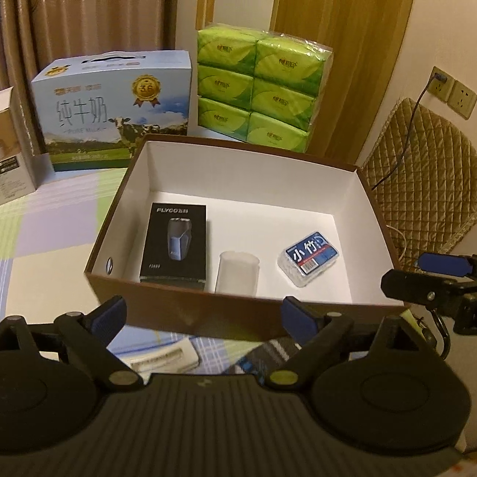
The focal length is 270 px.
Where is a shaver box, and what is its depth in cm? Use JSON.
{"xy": [173, 259], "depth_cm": 33.2}
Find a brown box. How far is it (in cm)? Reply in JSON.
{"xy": [265, 197], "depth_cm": 45.7}
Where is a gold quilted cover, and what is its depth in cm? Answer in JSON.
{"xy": [424, 186], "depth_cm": 60.3}
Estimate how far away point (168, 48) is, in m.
1.09
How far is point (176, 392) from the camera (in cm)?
5.5
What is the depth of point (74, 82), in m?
0.36
